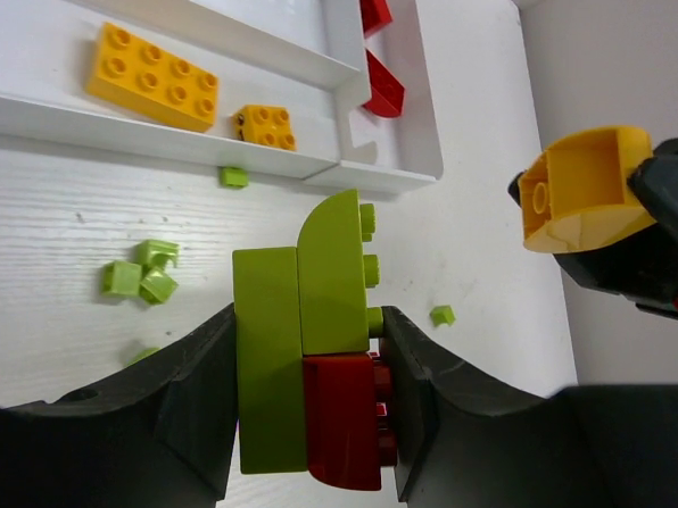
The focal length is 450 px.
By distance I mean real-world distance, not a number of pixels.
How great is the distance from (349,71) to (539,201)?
20.4 cm

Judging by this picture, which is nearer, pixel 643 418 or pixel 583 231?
pixel 643 418

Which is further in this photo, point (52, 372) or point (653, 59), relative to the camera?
point (653, 59)

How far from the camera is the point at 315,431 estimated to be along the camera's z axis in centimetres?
12.0

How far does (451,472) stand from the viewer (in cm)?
6.5

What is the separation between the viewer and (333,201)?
0.439 ft

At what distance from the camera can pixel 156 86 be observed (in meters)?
0.23

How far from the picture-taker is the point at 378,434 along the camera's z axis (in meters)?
0.12

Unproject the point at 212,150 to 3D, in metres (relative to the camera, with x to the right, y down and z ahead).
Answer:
(-0.071, -0.058, 0.248)

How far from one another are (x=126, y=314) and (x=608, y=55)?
0.79m

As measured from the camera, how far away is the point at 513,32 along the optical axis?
2.368 ft

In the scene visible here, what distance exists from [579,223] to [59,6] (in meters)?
0.27

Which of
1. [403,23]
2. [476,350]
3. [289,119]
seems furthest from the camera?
[476,350]

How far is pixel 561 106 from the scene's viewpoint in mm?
742

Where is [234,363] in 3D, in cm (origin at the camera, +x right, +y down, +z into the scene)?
(-2.9, 3.0, 12.1)

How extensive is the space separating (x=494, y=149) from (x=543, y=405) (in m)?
0.60

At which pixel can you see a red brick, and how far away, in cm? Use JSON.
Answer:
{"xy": [307, 361], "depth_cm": 12.3}

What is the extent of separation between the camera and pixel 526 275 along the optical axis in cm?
59.7
